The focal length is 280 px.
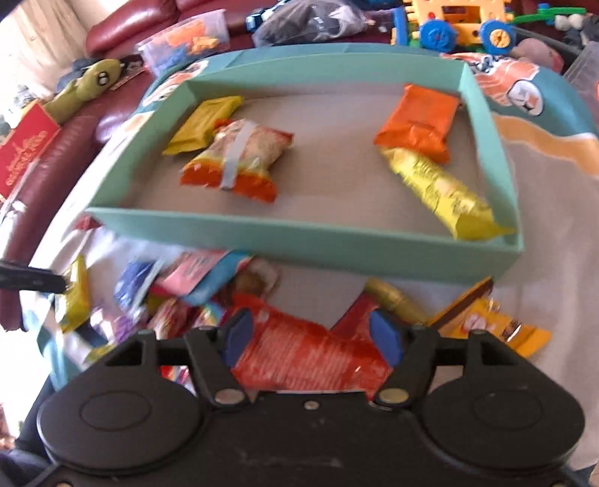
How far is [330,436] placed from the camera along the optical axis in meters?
0.044

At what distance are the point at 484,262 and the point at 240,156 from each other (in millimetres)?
193

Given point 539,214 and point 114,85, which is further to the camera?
point 114,85

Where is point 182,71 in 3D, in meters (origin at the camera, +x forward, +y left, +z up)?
(0.531, 0.283, 0.409)

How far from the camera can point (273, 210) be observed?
0.781ft

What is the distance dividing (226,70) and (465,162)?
31.3 cm

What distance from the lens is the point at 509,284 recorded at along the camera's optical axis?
159 millimetres

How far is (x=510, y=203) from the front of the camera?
0.466 ft

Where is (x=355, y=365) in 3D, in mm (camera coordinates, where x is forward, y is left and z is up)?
(154, -33, -73)

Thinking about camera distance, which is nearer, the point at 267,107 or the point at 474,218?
the point at 474,218

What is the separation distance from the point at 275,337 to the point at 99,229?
11.67 inches

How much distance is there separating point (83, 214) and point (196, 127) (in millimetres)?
228

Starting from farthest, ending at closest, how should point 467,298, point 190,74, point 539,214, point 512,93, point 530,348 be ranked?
point 190,74 → point 512,93 → point 539,214 → point 467,298 → point 530,348

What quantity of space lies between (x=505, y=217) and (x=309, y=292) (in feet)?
0.485

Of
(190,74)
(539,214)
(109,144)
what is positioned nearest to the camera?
(539,214)

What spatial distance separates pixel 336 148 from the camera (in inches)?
10.22

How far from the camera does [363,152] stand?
0.249 m

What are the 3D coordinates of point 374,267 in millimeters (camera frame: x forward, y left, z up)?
(182, -50, -16)

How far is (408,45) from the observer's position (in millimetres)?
393

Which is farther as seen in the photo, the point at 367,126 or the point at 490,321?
the point at 367,126

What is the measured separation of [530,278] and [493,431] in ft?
0.593

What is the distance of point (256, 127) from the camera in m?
0.229

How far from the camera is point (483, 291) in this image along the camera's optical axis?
152mm
